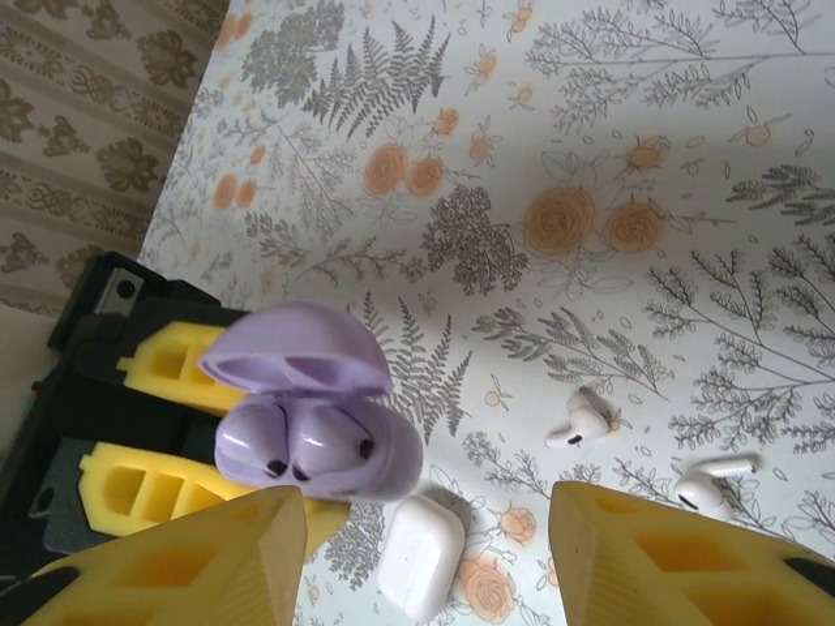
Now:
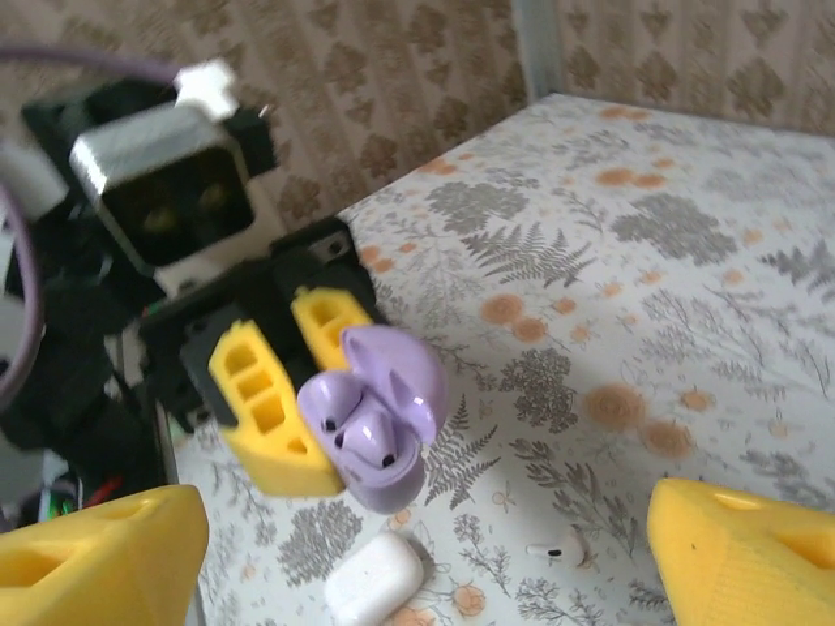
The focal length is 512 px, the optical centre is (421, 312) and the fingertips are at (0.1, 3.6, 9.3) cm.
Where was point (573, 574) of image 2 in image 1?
[606, 444]
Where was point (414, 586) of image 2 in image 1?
[458, 538]
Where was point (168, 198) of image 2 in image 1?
out of view
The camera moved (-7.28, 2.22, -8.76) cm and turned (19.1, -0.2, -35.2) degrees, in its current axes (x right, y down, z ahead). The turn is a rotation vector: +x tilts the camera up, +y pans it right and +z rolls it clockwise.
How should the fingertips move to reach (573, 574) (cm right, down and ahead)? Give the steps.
Same point in image 1: (606, 444)
Lens distortion: small
With the camera's turn undone = (606, 444) rotated by (-19.1, 0.2, 35.2) degrees = (455, 749)
Shift in y = 749 - 574 = 175 px
Pixels from centre = 749 - 312 = 437 px
Depth = (focal length * move down - pixels from centre * move ahead) / shift = (512 * 2.22 - 437 * (-8.76)) / 175 = (1136.64 - (-3828.12)) / 175 = 4964.76 / 175 = 28.4 cm
Right of the camera: about 8.5 cm
Down from the camera: about 14.7 cm
From the fingertips = (right, down, depth) - fingertips = (8.5, 14.7, 28.4) - (0.1, 3.6, 9.3) = (8.4, 11.1, 19.1) cm
Between the fingers? no
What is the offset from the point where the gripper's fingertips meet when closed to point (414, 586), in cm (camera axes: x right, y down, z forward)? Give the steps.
Same point in image 1: (458, 538)
Lens distortion: small
With the camera's turn undone = (458, 538) rotated by (-19.1, 0.2, 35.2) degrees = (239, 749)
Shift in x = 239 - 414 = -175 px
Pixels from centre = 239 - 421 = -182 px
Depth = (focal length * move right - pixels from centre * move ahead) / shift = (512 * (-7.28) - (-182) * (-8.76)) / (-175) = (-3727.36 - 1594.32) / (-175) = -5321.68 / (-175) = 30.4 cm
Right of the camera = (x - centre x) * depth / focal length = (414 - 421) * 30.4 / 512 = -0.4 cm
Down from the camera = (y - centre y) * depth / focal length = (586 - 312) * 30.4 / 512 = 16.3 cm
From the fingertips = (right, down, depth) - fingertips = (-0.4, 16.3, 30.4) - (0.1, 3.6, 9.3) = (-0.5, 12.7, 21.1) cm
Between the fingers? no
